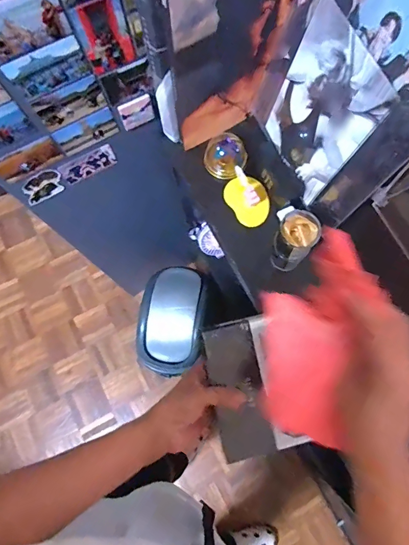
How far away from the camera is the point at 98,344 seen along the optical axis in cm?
131.4

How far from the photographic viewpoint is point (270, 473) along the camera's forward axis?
3.897ft

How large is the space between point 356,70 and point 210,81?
18.8cm

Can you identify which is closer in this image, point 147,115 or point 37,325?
point 147,115

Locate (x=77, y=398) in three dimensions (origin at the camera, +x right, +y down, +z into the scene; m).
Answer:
(-0.415, 0.421, 1.271)

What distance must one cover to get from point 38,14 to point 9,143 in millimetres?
176

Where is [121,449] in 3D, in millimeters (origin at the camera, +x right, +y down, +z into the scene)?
(-85, 186, 397)

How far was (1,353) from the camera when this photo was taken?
1346mm

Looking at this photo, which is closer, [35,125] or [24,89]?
[24,89]

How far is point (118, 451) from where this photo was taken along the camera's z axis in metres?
0.396

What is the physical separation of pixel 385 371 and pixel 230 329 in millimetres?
210

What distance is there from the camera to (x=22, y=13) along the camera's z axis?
1.230 feet

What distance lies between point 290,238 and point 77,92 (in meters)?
0.332

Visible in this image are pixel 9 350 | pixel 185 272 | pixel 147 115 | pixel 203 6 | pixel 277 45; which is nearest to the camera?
pixel 203 6

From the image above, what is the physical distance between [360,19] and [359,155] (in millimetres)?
137

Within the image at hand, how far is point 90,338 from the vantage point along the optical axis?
1316 mm

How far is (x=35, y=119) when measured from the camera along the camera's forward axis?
49.1 centimetres

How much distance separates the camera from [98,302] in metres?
1.352

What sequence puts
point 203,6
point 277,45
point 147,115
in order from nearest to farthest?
point 203,6 < point 277,45 < point 147,115

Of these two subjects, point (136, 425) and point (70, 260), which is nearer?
point (136, 425)

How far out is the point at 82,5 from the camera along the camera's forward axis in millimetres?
392

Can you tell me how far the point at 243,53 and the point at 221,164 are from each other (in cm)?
16.8

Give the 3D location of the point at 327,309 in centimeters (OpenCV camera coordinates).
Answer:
(10.9, 3.3, 31.6)
